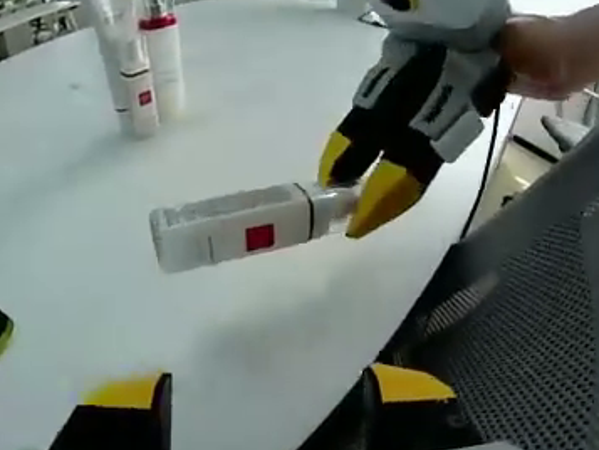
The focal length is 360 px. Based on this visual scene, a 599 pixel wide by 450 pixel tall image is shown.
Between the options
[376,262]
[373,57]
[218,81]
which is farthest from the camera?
[373,57]

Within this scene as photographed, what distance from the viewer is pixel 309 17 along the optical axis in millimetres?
893

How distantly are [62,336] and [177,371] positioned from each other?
86 millimetres

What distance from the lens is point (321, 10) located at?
994mm

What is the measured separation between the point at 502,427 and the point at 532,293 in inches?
3.06

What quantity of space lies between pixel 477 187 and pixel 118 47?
15.97 inches

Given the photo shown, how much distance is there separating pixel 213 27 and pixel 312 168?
2.104ft

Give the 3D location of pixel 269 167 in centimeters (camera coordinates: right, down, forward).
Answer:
(-2.9, -5.6, 33.9)

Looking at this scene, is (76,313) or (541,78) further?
(76,313)

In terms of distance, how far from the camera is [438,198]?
0.324 meters

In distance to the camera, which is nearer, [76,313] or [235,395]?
[235,395]

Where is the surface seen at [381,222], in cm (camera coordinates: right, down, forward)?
(4.5, -0.1, 19.2)

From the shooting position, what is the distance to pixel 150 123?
1.165ft

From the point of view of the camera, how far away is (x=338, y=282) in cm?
24.7

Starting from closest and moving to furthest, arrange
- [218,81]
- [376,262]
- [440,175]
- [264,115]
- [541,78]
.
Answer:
[541,78], [376,262], [440,175], [264,115], [218,81]

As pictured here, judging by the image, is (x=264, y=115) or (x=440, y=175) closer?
(x=440, y=175)

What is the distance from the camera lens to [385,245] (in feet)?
0.903

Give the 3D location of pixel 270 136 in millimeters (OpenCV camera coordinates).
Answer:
(-30, -97, 381)

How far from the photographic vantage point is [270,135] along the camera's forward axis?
0.383m

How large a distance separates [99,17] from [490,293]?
411mm

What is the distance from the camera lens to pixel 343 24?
2.814 feet

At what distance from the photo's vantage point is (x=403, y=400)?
0.087 m

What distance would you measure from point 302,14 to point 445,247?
0.923m
